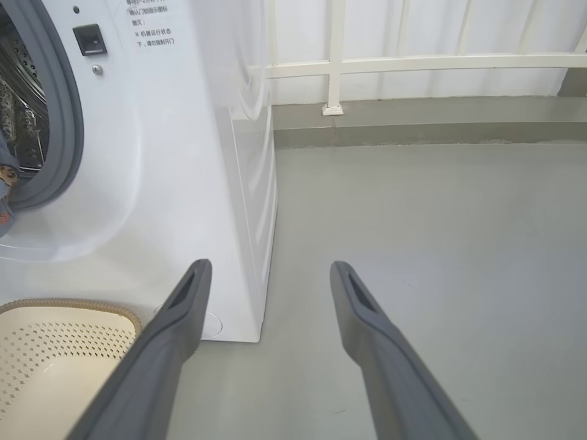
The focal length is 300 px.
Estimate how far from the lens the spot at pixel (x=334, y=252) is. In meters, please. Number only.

0.647

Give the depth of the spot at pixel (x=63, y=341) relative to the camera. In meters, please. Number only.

0.454

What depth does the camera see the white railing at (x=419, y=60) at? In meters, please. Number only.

0.923

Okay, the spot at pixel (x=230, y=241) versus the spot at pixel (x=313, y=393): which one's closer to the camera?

spot at pixel (x=230, y=241)

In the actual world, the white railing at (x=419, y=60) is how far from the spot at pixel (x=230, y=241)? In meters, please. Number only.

0.899

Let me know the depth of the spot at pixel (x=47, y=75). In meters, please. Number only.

0.225

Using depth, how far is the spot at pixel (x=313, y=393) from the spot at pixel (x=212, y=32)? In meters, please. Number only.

0.463

